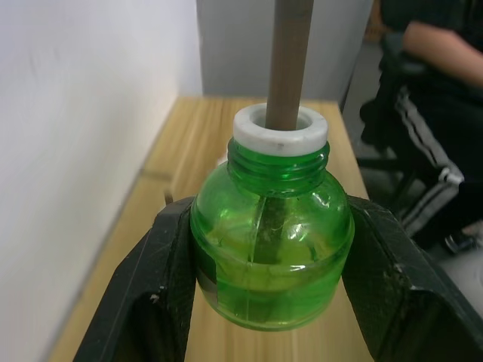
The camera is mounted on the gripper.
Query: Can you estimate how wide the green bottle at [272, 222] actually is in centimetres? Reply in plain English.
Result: The green bottle at [272, 222] has a width of 4.0 centimetres.
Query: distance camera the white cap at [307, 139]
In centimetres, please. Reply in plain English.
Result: Seen from the camera, the white cap at [307, 139] lies at a depth of 6.3 centimetres.
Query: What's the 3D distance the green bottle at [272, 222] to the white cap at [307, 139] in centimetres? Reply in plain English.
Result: The distance from the green bottle at [272, 222] to the white cap at [307, 139] is 2.0 centimetres.
